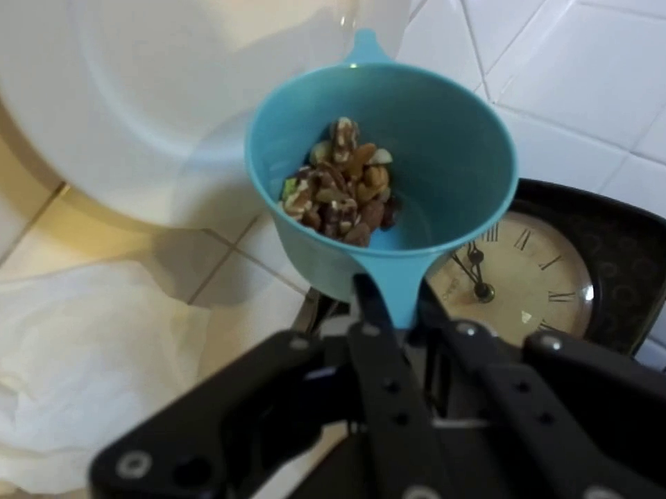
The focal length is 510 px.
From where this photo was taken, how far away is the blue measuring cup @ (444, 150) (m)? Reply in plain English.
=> The distance between the lens and the blue measuring cup @ (444, 150) is 0.211m.
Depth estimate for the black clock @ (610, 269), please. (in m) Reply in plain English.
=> The black clock @ (610, 269) sits 0.314m from the camera.
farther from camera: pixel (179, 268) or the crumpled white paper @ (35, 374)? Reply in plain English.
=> Seen from the camera, of pixel (179, 268) and the crumpled white paper @ (35, 374) the further one is pixel (179, 268).
